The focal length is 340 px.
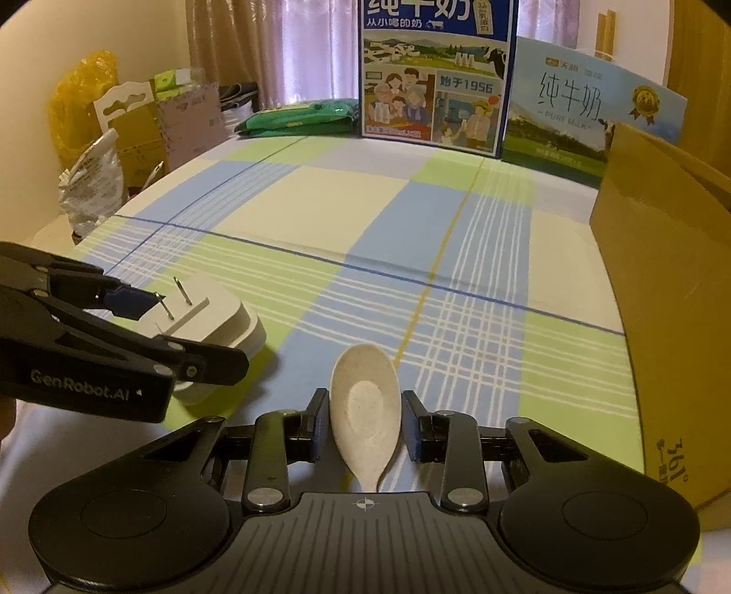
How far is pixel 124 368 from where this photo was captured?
8.2cm

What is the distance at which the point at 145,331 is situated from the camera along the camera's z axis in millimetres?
156

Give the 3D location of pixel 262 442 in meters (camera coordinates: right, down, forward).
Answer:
(-0.025, 0.031, 0.079)

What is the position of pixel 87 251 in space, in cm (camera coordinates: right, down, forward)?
(-32.5, -7.5, 30.0)

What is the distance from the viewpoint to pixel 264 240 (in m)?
0.293

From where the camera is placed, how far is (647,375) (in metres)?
0.161

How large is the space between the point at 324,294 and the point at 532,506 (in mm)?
207

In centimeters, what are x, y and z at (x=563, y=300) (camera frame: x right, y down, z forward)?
(15.6, -1.2, 23.6)

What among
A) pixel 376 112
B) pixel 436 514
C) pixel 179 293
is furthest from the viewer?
pixel 376 112

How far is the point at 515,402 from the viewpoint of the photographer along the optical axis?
177mm

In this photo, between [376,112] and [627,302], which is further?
[376,112]

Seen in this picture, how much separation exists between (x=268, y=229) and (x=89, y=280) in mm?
183

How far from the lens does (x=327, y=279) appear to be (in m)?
0.253

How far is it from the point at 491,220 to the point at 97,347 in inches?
13.09

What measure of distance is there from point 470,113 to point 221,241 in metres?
0.385

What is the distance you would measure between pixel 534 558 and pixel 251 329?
0.519 feet

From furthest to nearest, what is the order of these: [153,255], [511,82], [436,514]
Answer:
[511,82] → [153,255] → [436,514]

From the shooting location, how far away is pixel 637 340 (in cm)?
18.4

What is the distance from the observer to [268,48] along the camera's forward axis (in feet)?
3.769

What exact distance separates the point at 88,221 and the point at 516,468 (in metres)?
1.204

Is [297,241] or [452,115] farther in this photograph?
[452,115]

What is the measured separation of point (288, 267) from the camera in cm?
26.5

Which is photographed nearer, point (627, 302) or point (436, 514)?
point (436, 514)
